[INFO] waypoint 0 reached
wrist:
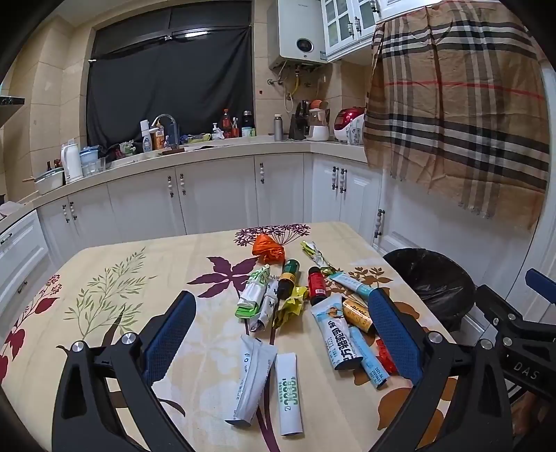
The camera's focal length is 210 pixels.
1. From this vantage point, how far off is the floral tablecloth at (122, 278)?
about 316 mm
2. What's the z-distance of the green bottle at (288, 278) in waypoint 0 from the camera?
about 294 mm
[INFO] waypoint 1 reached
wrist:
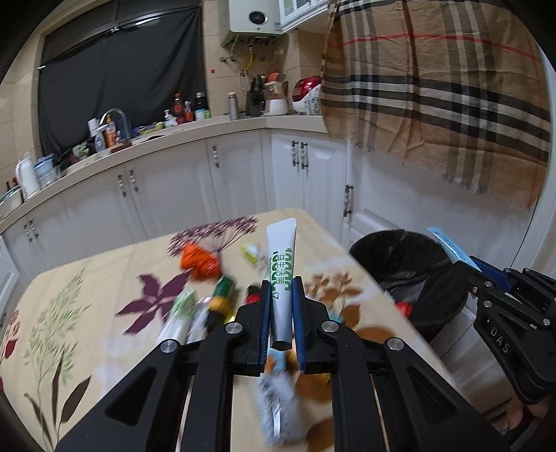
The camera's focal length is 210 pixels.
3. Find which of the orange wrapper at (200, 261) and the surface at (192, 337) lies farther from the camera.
the orange wrapper at (200, 261)
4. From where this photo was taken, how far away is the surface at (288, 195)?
about 1110 mm
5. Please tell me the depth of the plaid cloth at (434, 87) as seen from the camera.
about 259 mm
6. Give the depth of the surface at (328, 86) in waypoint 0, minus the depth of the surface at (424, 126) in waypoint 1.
1005 mm
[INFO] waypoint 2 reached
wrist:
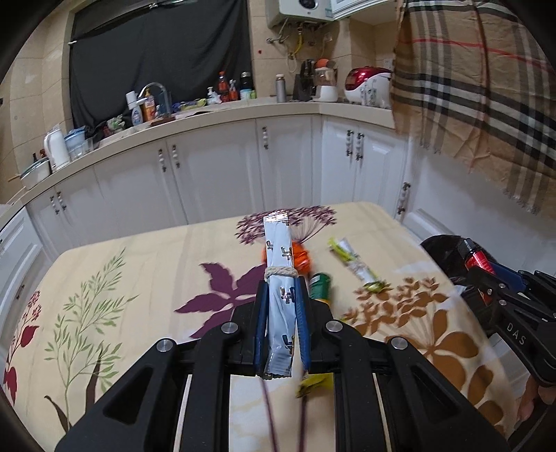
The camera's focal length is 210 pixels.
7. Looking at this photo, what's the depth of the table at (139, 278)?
about 256 mm
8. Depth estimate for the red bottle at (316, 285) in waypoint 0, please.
about 275 mm
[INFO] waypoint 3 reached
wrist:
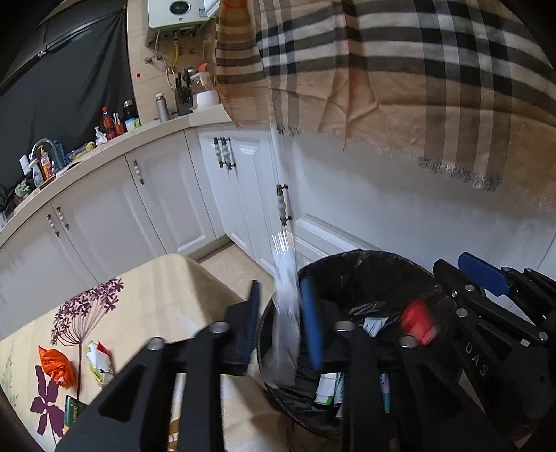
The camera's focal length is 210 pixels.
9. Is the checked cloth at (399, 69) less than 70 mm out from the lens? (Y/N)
N
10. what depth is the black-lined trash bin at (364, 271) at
about 321 mm
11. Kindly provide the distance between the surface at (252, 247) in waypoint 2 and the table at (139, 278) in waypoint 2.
about 178 mm
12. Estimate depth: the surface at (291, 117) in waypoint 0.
about 1541 mm
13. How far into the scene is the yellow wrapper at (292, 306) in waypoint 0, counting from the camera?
about 242 mm
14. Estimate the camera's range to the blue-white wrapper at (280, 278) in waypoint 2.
about 103 mm
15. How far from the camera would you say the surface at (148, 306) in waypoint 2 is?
about 218 mm
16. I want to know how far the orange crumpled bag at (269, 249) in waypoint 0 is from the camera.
about 357 mm
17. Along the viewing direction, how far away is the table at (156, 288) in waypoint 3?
about 208 mm
